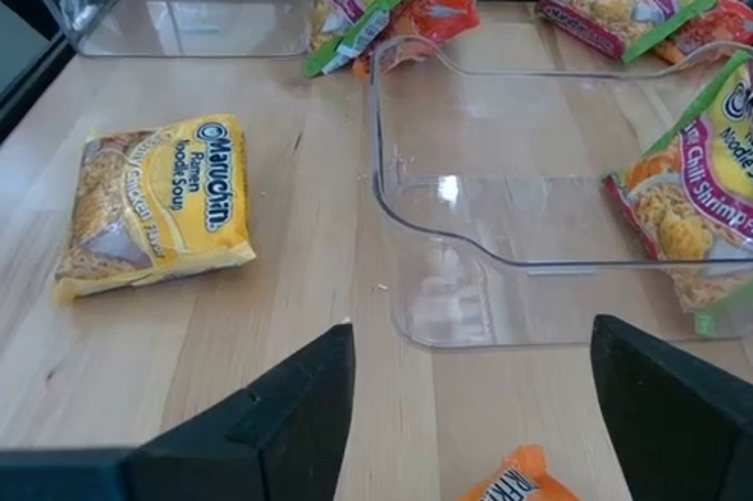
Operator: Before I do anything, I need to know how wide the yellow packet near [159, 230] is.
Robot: Around 102 mm.
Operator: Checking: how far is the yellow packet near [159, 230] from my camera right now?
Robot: Around 284 mm.
